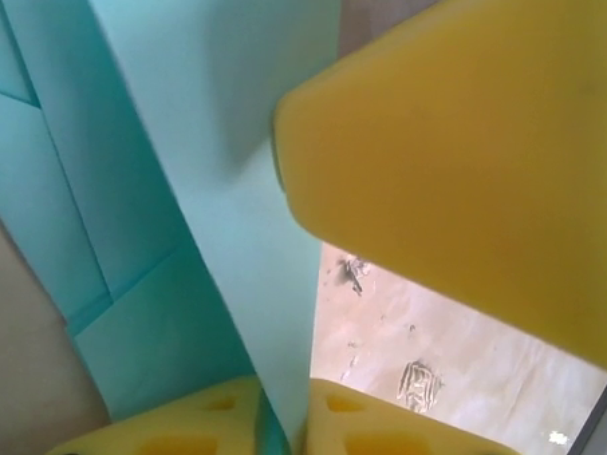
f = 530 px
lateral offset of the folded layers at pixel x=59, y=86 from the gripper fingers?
Left by 3.0 cm

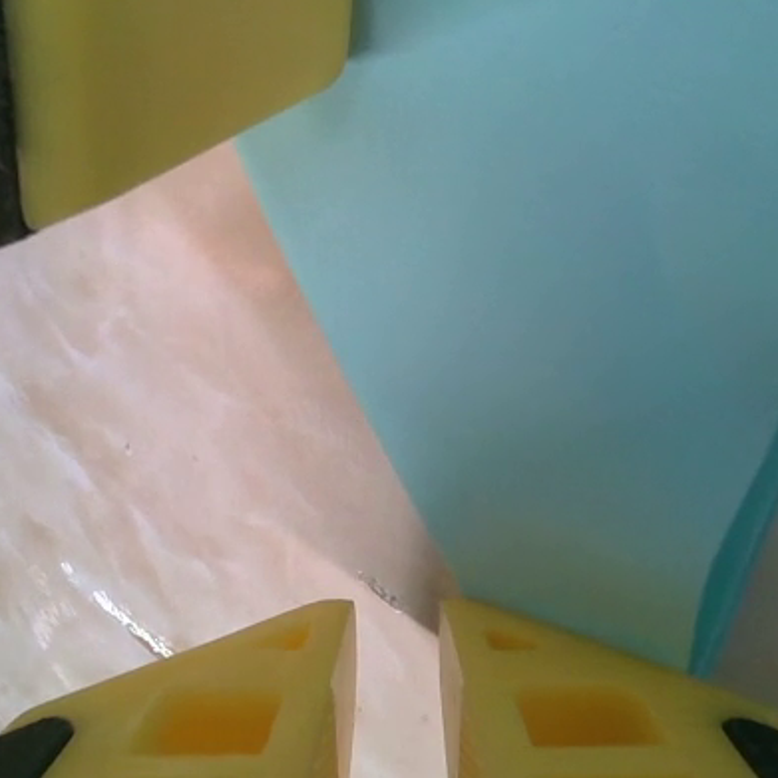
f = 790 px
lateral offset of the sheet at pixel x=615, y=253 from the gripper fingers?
Right by 2.0 cm

